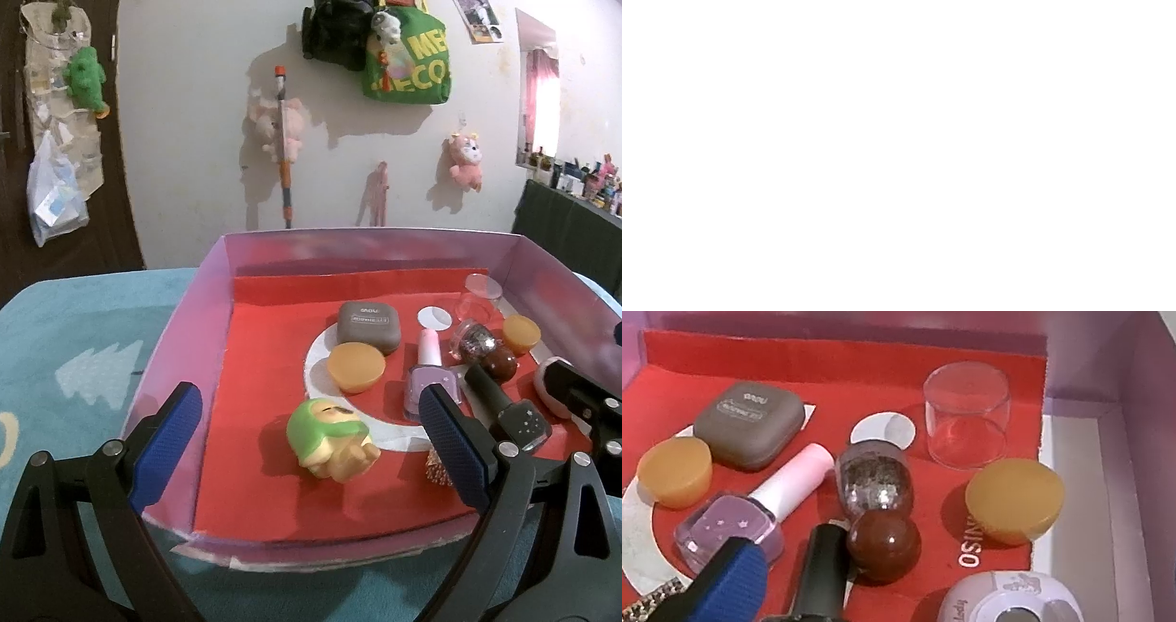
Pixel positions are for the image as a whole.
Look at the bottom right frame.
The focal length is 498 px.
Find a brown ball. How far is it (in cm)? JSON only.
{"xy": [883, 546], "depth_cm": 16.3}
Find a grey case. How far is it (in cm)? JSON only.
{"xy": [748, 425], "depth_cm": 21.7}
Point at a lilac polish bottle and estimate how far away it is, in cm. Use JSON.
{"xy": [742, 517], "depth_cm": 17.0}
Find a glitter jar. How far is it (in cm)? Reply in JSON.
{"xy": [876, 481], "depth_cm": 18.3}
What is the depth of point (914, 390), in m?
0.264
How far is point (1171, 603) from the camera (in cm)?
15.1
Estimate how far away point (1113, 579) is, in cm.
17.9
